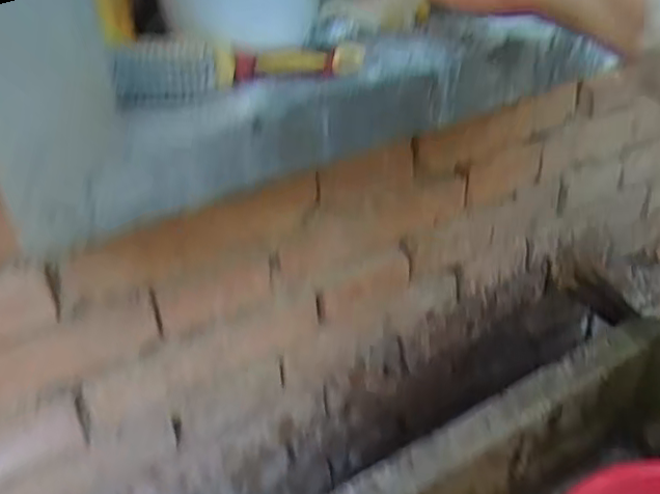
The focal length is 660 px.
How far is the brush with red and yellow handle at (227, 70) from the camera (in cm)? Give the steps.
Opposite edges: (112, 75), (364, 55)
Physical size ≈ 16.9 cm
Size in pixels = √((364 - 112)² + (75 - 55)²) = 253 px
Distance = focal length × physical size / size in pixels = 660 × 16.9 / 253 = 44.1 cm
